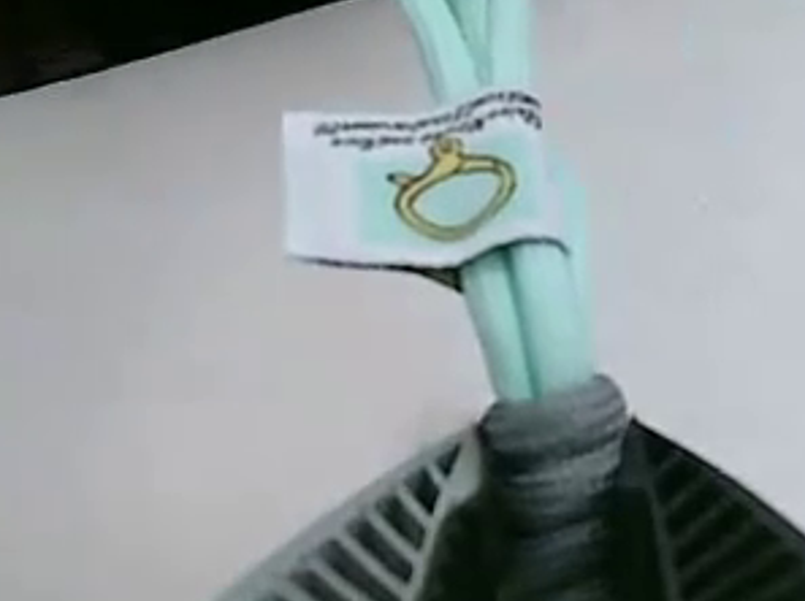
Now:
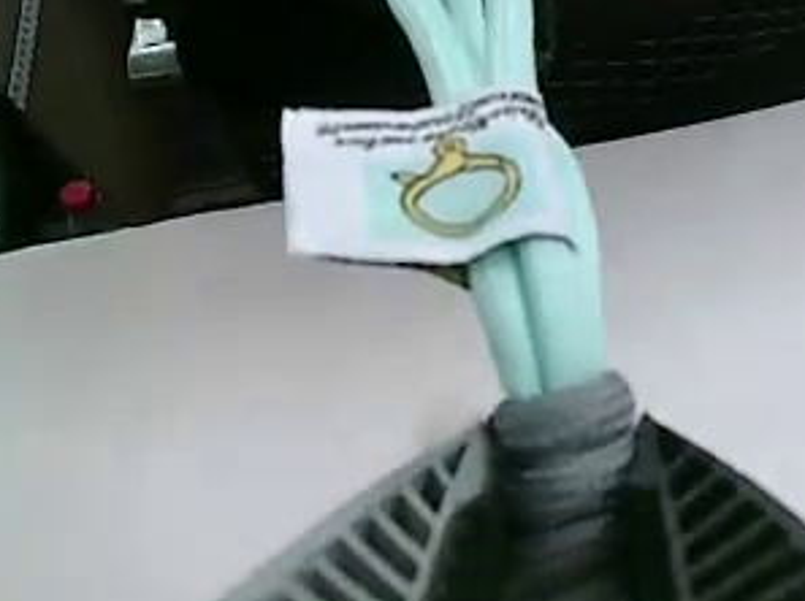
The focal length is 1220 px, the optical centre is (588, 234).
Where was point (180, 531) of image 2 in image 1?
[6, 462]
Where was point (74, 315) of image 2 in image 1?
out of view
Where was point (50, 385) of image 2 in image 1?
out of view
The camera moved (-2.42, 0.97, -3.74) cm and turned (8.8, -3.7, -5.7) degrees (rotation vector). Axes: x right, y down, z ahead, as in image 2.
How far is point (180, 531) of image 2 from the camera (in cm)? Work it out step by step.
Same point in image 1: (6, 462)
Lens distortion: small
Corrected for the turn = (6, 462) rotated by (-8.8, 3.7, 5.7) degrees = (51, 596)
Shift in x = 51 − 180 = -129 px
Pixels from centre = 51 − 588 = -537 px
Depth = (focal length × move right − pixels from centre × move ahead) ÷ shift = (1220 × (-2.42) − (-537) × (-3.74)) ÷ (-129) = (-2952.4 − 2008.38) ÷ (-129) = -4960.78 ÷ (-129) = 38.5 cm
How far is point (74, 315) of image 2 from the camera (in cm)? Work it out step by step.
Same point in image 1: out of view, so can't triangulate
Estimated depth ≈ 44.2 cm
